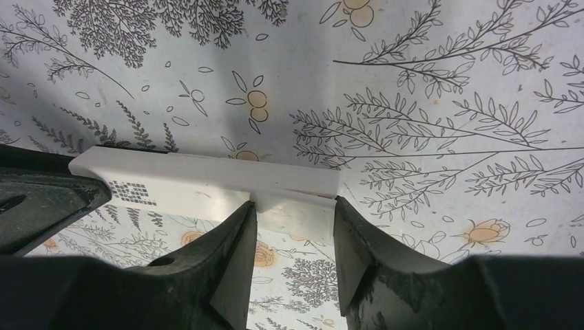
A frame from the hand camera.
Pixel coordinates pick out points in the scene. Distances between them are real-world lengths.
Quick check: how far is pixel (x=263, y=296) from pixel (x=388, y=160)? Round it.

Roughly 16 centimetres.

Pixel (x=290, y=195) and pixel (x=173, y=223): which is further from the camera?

Pixel (x=173, y=223).

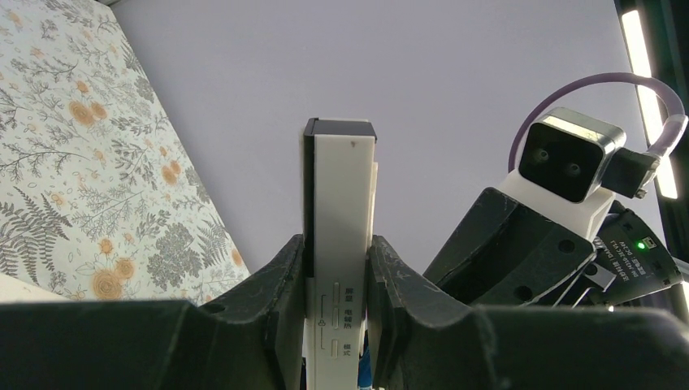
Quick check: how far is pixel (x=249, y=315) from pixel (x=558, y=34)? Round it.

Roughly 87 centimetres.

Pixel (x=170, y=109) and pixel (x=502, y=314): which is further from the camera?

Pixel (x=170, y=109).

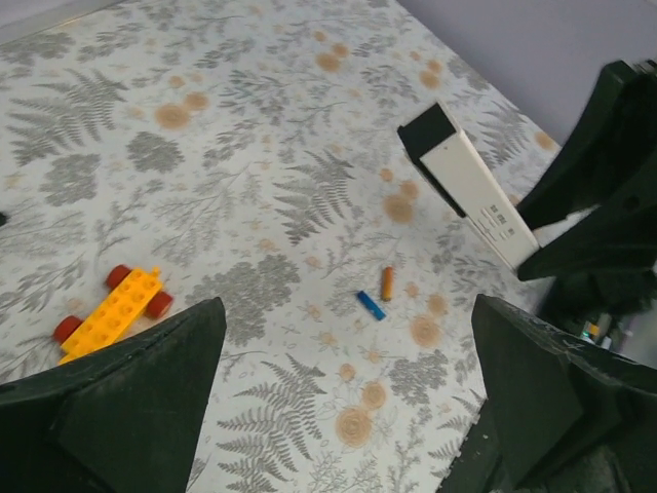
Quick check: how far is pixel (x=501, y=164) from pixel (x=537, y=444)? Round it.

Roughly 69 centimetres.

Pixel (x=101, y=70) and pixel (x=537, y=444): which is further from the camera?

Pixel (x=101, y=70).

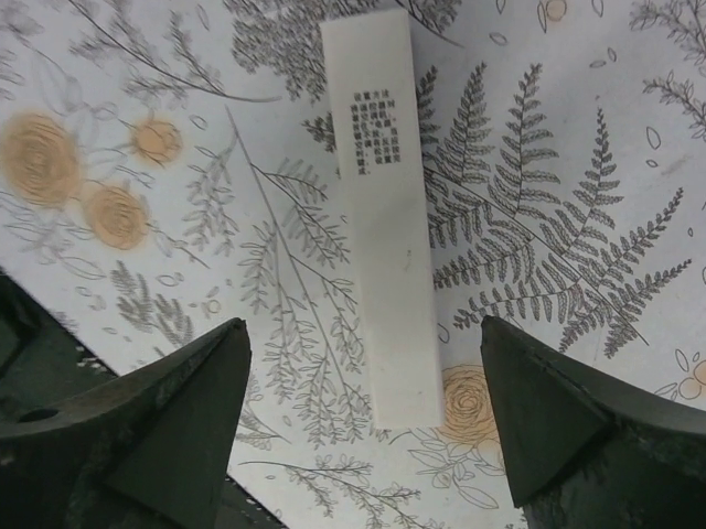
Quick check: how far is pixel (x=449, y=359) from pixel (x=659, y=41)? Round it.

Roughly 14 centimetres.

